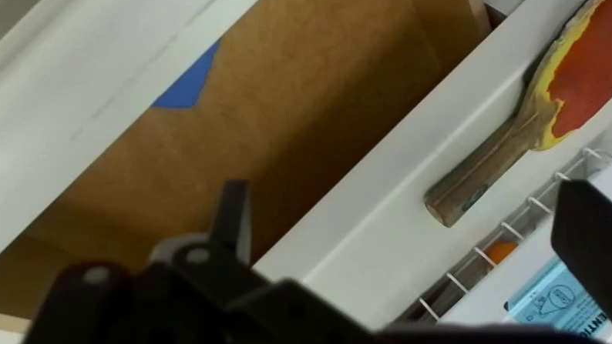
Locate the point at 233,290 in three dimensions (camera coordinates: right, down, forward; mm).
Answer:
(-13, 21, 104)

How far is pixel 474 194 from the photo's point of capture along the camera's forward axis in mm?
408

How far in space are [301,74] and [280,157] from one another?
91mm

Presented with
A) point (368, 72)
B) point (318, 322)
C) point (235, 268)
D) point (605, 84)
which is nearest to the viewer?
point (318, 322)

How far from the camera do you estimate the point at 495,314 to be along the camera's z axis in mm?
493

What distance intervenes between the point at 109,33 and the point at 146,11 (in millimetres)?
22

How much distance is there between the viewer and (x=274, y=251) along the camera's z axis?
1.330 ft

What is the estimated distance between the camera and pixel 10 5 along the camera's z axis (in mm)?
276

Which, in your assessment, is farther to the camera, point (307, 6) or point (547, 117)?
point (307, 6)

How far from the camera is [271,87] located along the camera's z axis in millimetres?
509

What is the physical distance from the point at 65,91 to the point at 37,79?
2.3 cm

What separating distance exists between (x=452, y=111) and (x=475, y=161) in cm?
4.3

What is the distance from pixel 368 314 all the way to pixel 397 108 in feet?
0.72

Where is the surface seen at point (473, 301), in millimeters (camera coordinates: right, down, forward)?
(146, 113, 506)

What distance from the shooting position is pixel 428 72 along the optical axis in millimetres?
587

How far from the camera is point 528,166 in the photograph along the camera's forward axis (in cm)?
50.3

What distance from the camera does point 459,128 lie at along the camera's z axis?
38.6cm

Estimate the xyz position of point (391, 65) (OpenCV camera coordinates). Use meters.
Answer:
(0.086, -0.107, 0.562)

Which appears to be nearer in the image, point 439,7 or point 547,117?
point 547,117

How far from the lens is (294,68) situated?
0.51 m

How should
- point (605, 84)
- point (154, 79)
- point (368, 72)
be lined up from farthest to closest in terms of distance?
point (368, 72)
point (605, 84)
point (154, 79)

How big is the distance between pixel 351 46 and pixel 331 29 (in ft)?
0.10

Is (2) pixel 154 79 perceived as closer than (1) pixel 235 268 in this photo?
No
